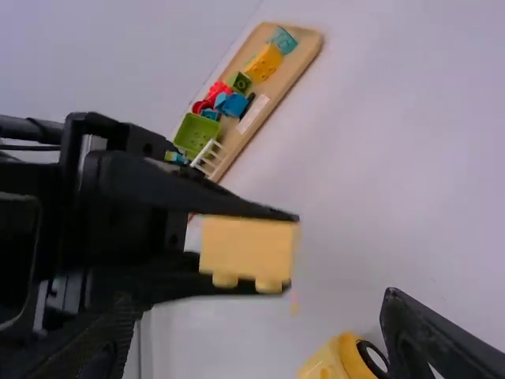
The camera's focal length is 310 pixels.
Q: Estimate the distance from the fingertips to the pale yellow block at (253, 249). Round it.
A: 0.02 m.
